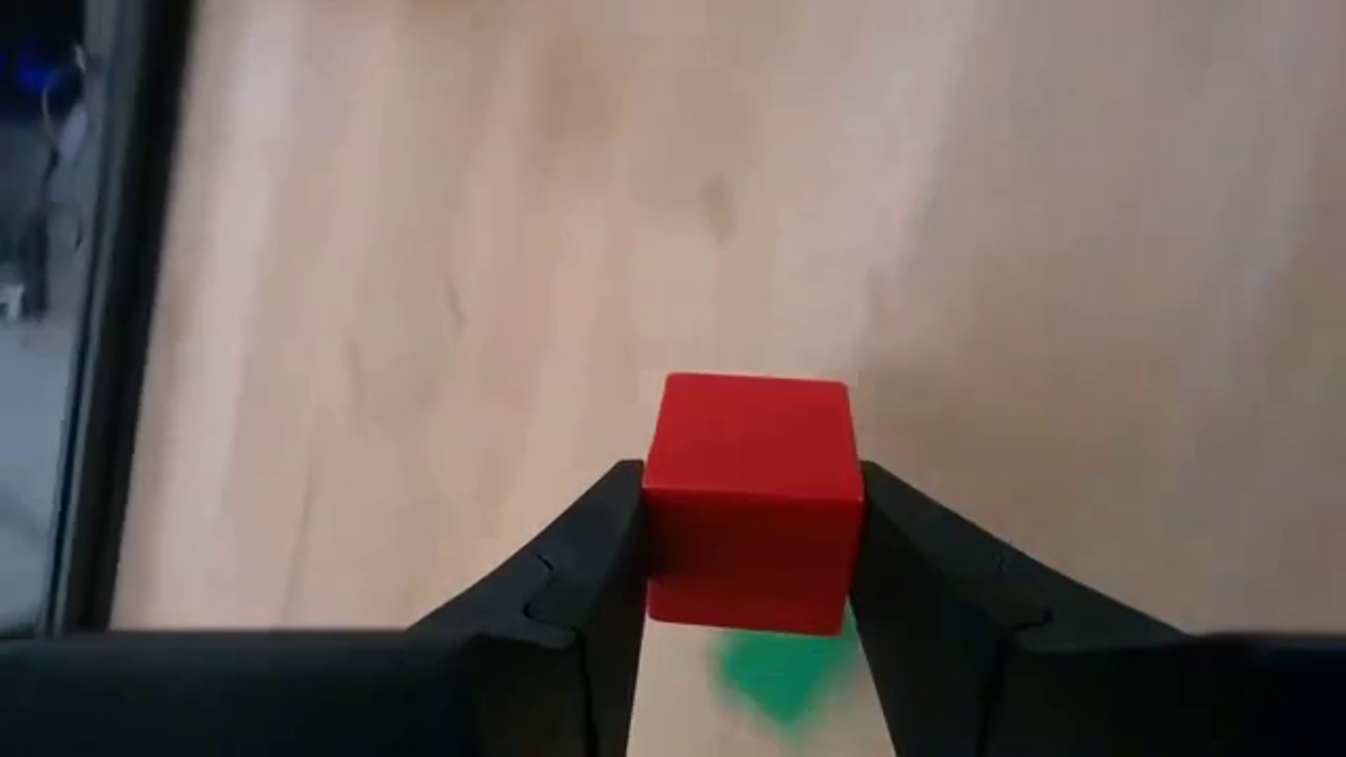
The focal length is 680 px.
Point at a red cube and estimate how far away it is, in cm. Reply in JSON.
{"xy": [751, 501], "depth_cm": 9.0}
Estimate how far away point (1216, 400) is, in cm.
14.6
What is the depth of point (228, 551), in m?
0.290
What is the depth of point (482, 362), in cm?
22.7
